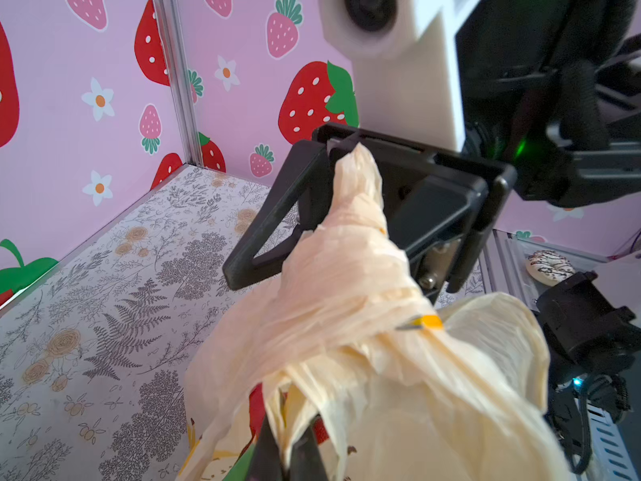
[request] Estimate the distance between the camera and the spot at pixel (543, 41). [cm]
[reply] 14
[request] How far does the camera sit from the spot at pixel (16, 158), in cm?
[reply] 35
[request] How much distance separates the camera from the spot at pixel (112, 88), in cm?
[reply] 47
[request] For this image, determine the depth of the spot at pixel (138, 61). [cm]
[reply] 51
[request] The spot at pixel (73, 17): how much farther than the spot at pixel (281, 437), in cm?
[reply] 32
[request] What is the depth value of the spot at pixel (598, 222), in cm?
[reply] 60
